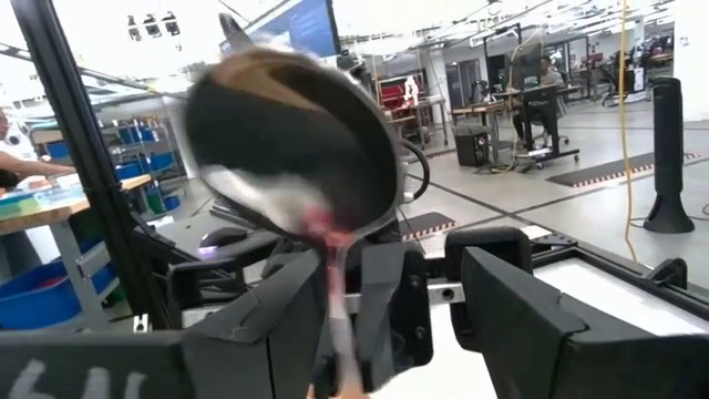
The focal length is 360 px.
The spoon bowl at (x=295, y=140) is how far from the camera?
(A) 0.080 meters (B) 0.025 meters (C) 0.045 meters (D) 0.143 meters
A
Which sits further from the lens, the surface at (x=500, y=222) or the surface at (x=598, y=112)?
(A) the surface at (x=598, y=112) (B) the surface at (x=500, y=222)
A
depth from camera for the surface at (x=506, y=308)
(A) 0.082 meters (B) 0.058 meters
A
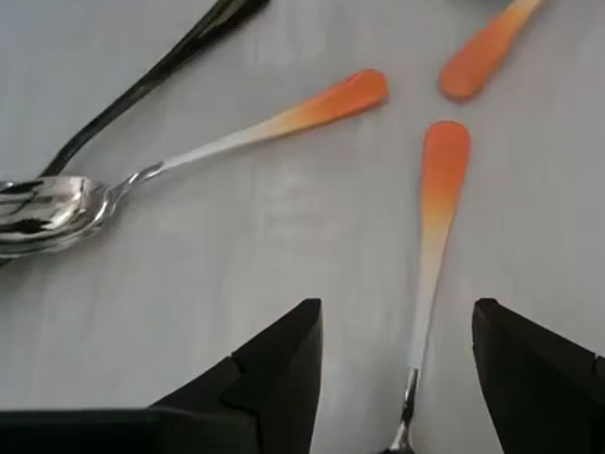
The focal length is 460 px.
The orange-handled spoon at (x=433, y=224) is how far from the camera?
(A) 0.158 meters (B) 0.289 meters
A
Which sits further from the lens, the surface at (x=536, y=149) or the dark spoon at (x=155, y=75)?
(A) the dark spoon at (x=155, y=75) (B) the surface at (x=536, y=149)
A
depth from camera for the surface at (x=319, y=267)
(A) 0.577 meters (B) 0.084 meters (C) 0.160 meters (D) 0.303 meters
C
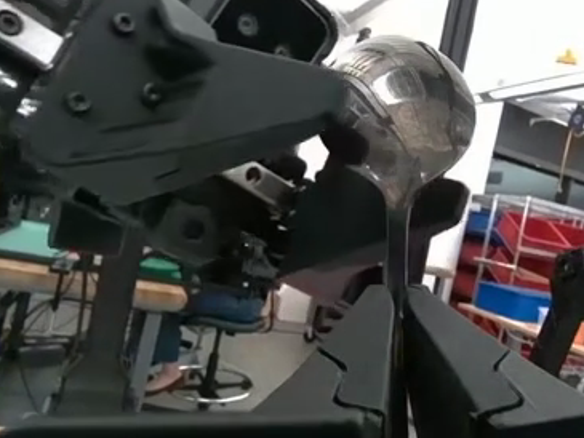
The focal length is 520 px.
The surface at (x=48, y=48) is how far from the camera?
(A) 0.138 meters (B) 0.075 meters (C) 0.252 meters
A
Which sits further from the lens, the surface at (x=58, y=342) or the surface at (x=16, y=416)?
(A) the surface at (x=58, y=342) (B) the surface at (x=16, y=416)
A
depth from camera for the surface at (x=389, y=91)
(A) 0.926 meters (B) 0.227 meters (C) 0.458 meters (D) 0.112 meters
D
